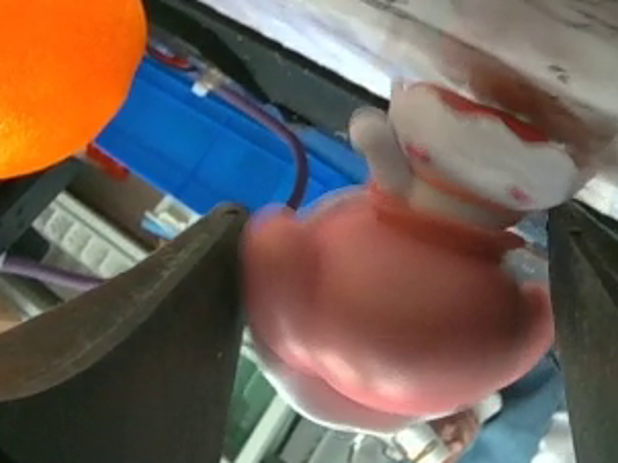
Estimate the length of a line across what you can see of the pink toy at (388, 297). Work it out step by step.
True size ≈ 5.8 cm
Endpoints: (290, 398), (545, 138)
Apparent size = sqrt((545 - 290)^2 + (398 - 138)^2) = 364 px
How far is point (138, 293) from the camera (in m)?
0.098
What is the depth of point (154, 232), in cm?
218.9
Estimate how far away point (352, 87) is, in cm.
25.9
